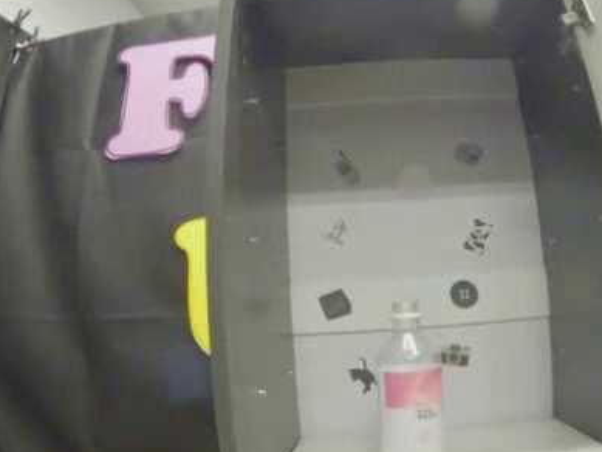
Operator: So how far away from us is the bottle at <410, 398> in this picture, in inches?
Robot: 16 in
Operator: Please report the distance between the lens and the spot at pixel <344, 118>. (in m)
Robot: 0.78 m
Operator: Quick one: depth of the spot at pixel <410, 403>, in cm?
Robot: 41 cm
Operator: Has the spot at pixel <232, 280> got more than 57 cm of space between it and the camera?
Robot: No
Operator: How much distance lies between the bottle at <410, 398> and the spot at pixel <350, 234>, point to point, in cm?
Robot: 35 cm
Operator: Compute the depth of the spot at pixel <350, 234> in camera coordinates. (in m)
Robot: 0.72 m
